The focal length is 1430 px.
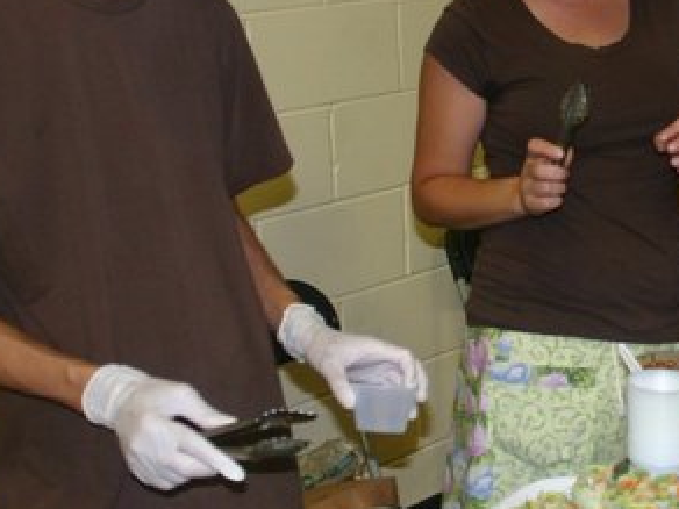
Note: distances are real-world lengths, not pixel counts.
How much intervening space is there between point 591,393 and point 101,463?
846 millimetres

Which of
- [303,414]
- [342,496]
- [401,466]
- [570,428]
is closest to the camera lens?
[303,414]

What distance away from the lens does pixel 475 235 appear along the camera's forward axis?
332 centimetres

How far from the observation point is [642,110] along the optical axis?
2.39 m

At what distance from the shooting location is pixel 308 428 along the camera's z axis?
3346 mm

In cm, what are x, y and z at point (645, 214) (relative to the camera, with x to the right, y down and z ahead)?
(52, -7, 240)

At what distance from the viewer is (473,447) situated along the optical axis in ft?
7.81

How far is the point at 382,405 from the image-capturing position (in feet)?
5.77

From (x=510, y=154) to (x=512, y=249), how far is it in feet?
0.54

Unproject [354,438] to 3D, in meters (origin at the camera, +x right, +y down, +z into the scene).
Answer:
(0.04, 0.42, 3.27)

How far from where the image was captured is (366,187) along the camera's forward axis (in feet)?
10.8

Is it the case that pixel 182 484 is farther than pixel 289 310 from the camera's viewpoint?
No

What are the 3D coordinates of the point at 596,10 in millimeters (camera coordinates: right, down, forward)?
(445, -425, 2437)

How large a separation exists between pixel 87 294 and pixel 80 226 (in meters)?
0.08

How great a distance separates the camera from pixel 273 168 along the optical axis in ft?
6.94

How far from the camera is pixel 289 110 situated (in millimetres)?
3107

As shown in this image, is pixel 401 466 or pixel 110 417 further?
pixel 401 466

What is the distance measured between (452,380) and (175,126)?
1819 millimetres

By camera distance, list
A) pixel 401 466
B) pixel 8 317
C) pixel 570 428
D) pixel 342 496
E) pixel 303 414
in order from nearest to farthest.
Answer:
pixel 303 414 < pixel 8 317 < pixel 570 428 < pixel 342 496 < pixel 401 466

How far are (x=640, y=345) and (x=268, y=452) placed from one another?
101cm

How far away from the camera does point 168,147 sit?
1.87m

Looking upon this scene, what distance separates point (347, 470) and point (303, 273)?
44 centimetres
